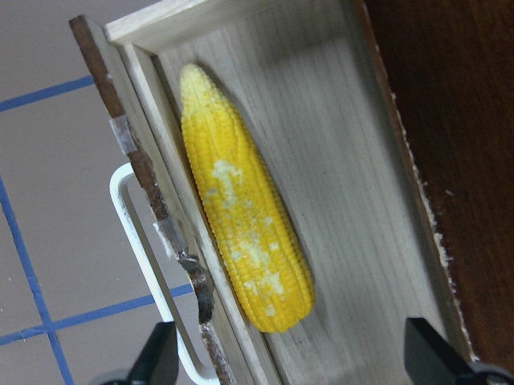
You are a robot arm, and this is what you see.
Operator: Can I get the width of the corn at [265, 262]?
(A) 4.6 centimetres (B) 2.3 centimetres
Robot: A
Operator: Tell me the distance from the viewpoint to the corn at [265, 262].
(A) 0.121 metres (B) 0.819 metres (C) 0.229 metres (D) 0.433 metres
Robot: C
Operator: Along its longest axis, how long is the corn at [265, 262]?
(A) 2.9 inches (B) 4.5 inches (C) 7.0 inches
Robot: C
